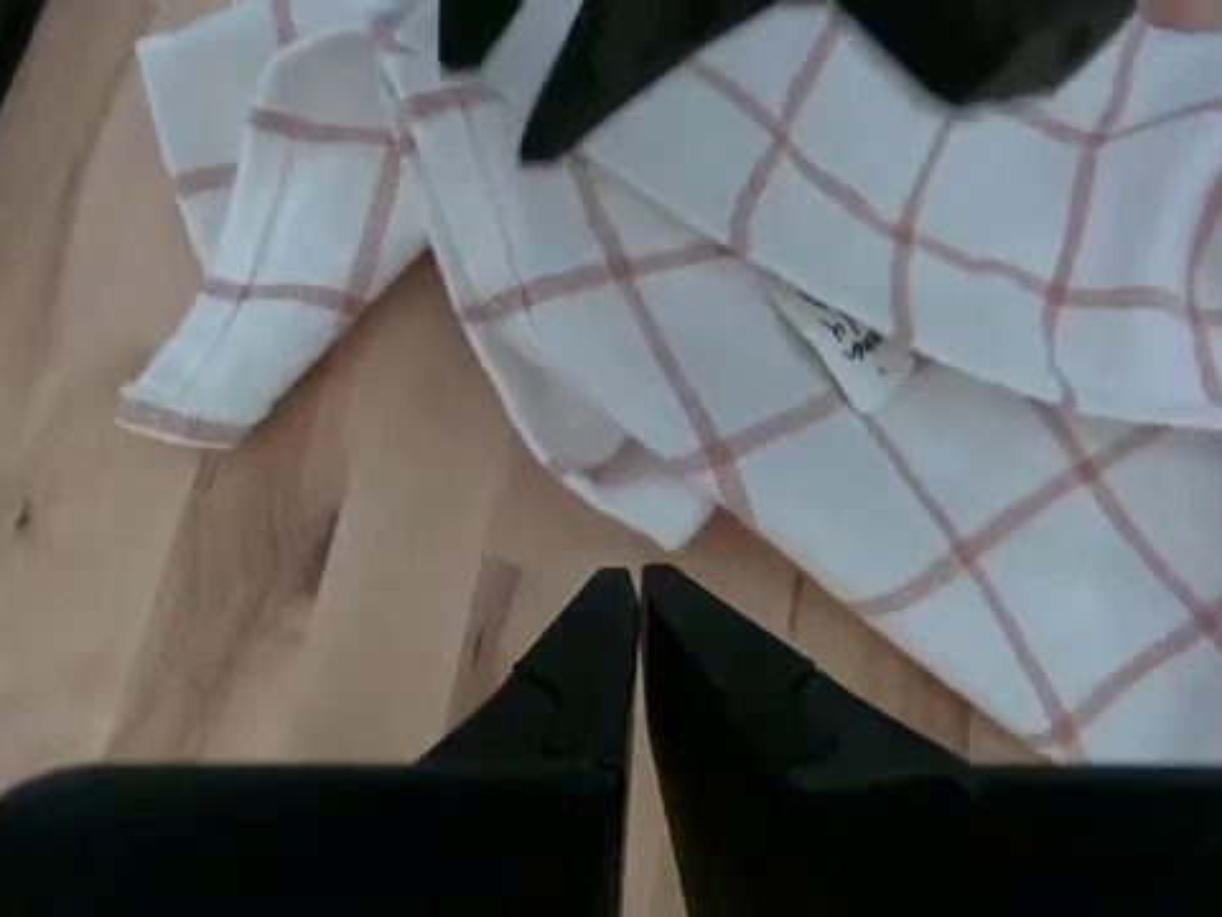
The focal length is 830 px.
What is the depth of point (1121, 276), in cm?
26.9
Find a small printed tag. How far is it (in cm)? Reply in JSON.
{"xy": [871, 365], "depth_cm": 25.7}
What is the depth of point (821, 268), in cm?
25.1
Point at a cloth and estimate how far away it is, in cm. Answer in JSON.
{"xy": [1085, 513], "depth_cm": 25.7}
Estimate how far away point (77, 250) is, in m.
0.264
